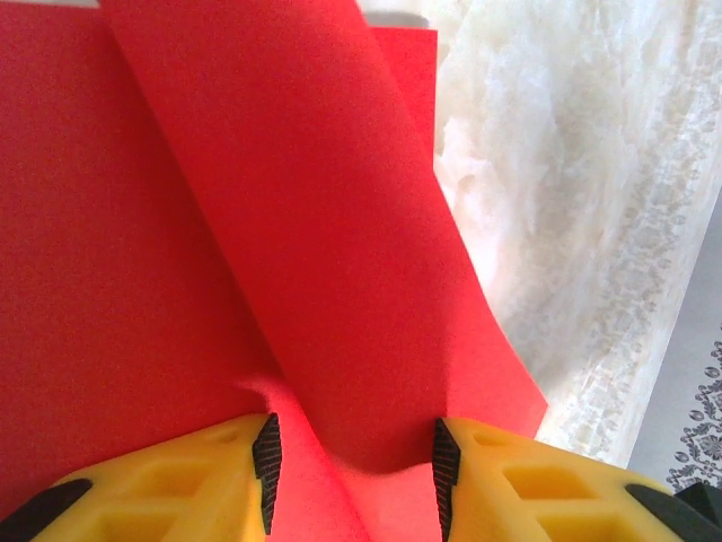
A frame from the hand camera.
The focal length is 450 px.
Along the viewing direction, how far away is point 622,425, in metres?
Point 622,425 has a depth from the camera of 0.432 m.
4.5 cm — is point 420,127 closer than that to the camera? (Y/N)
N
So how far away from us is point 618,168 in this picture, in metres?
From the lens, point 618,168 is about 0.216 m away.
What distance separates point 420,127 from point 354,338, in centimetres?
Point 354,338 lies at a distance from point 420,127 of about 5.0 cm.
